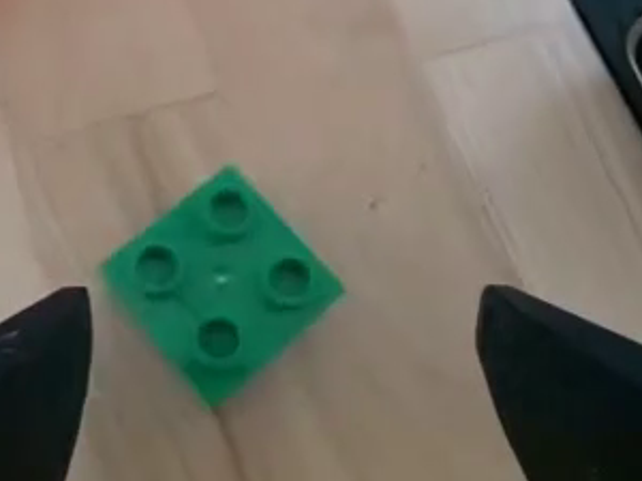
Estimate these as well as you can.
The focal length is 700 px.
> How far into the scene is the surface at (187, 251), counting from the camera?
About 0.124 m
> Say the depth of the surface at (540, 182).
About 0.158 m
> What depth does the camera see the green block at (223, 285) at?
About 0.124 m
> Find the depth of the surface at (138, 103).
About 0.144 m
> What's nearer the camera in this picture, the surface at (22, 261) or the surface at (640, 402)?
The surface at (640, 402)
> From where this photo was taken, how far away is the surface at (78, 445)?
About 0.123 m
> What is the distance between the surface at (540, 182) and the green block at (223, 285), measured point to point?
About 0.076 m
